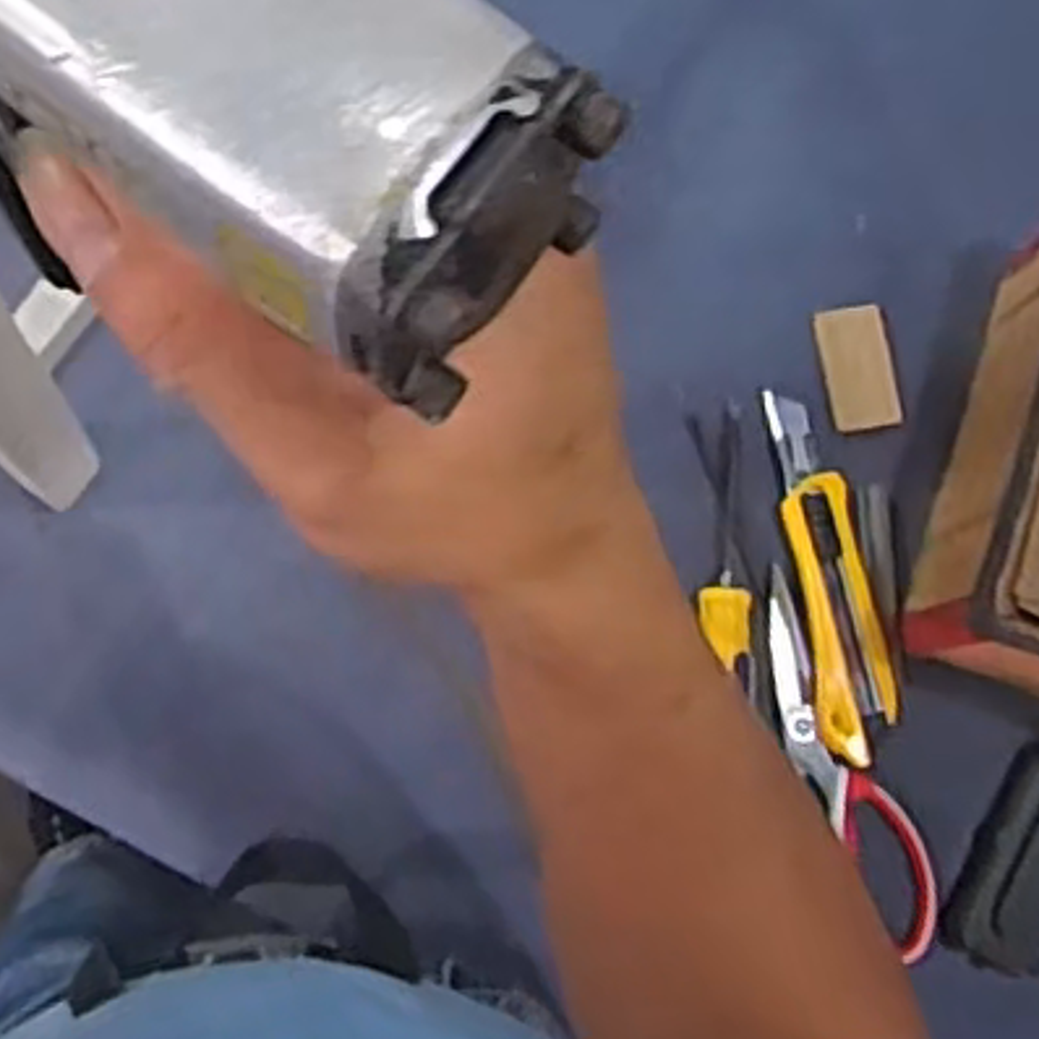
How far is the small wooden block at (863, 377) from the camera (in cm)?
75.7
